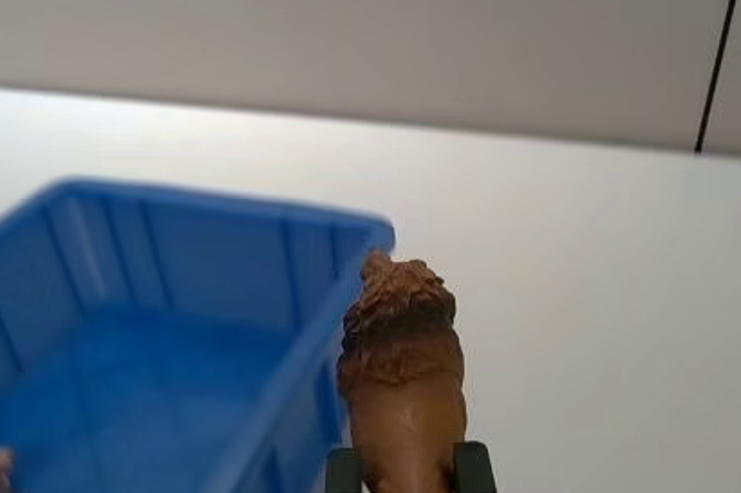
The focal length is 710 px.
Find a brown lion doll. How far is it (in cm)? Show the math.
Pixel: (400, 365)
Endpoints: (353, 434), (465, 429)
Size in pixels = sqrt((465 - 353)^2 + (434 - 429)^2) = 112 px
Actual size ≈ 2.7 cm
Distance = focal length * actual size / size in pixels = 710 * 2.7 / 112 = 17.1 cm
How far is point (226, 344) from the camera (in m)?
0.35
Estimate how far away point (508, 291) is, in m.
0.39
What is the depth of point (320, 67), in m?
0.57
